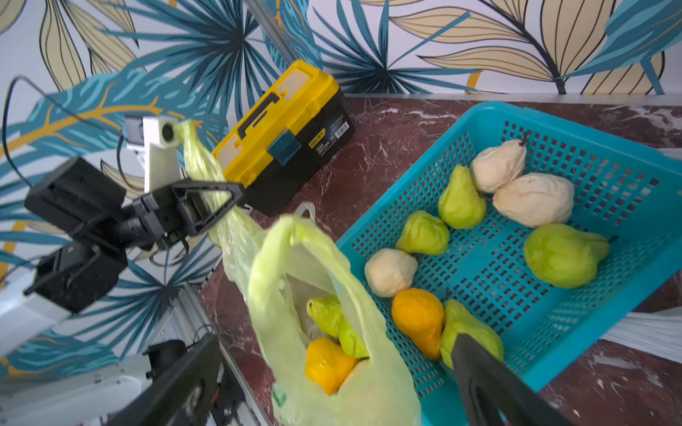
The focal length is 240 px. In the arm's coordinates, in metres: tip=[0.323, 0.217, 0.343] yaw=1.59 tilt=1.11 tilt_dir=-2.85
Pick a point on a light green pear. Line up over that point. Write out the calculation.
Light green pear: pixel (564, 252)
Spot straight below the gripper: (446, 370)
Gap right in the image ≈ 0.159 m
Gap up in the image ≈ 0.104 m
Image right, in the arm's axes = (cos(yaw), sin(yaw)) = (cos(1.59), sin(1.59)) = (-0.019, 1.000)
Image up, in the arm's axes = (-sin(yaw), cos(yaw)) = (-1.000, -0.019)
Move = gap right · image right + gap up · image up = 0.159 · (-0.019, 1.000) + 0.104 · (-1.000, -0.019) = (-0.107, 0.157) m
Goal = tip + move = (0.323, 0.217) + (-0.107, 0.157) = (0.216, 0.374) m
Distance to move = √((-0.107)² + 0.157²) = 0.190 m
Lined up already (within 0.02 m)? 0.190 ≥ 0.02, so no
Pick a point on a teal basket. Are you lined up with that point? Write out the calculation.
Teal basket: pixel (548, 323)
Spot straight below the gripper: (446, 370)
Gap right in the image ≈ 0.125 m
Gap up in the image ≈ 0.043 m
Image right, in the arm's axes = (cos(yaw), sin(yaw)) = (cos(1.59), sin(1.59)) = (-0.019, 1.000)
Image up, in the arm's axes = (-sin(yaw), cos(yaw)) = (-1.000, -0.019)
Move = gap right · image right + gap up · image up = 0.125 · (-0.019, 1.000) + 0.043 · (-1.000, -0.019) = (-0.045, 0.124) m
Goal = tip + move = (0.323, 0.217) + (-0.045, 0.124) = (0.278, 0.341) m
Distance to move = √((-0.045)² + 0.124²) = 0.132 m
Lined up (within 0.02 m)? 0.132 ≥ 0.02, so no
